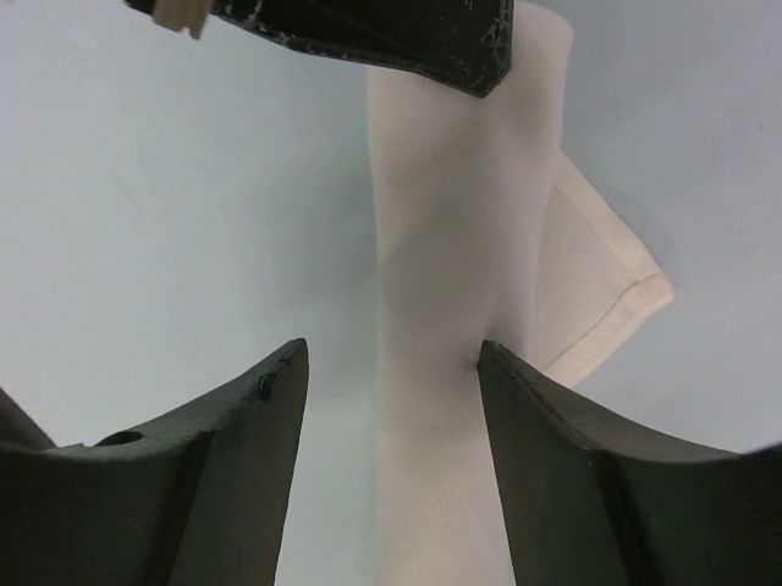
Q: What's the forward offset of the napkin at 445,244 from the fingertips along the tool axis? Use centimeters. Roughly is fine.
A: about 4 cm
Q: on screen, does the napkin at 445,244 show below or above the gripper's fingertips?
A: above
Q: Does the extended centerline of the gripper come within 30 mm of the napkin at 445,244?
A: yes
